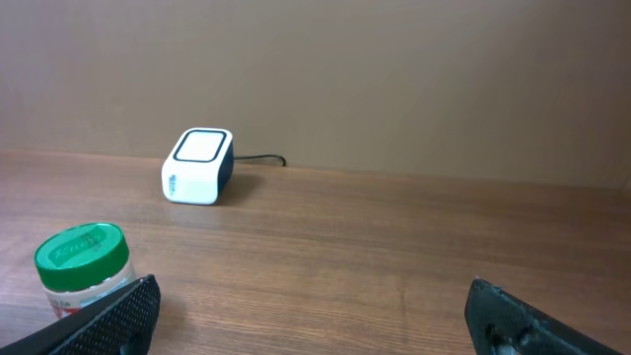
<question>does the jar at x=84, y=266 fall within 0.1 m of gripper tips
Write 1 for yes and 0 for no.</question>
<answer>0</answer>
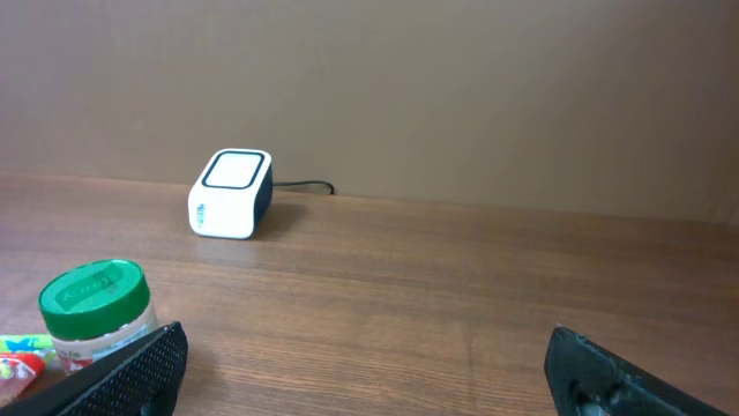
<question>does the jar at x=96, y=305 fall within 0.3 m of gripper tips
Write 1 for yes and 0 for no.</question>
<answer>1</answer>
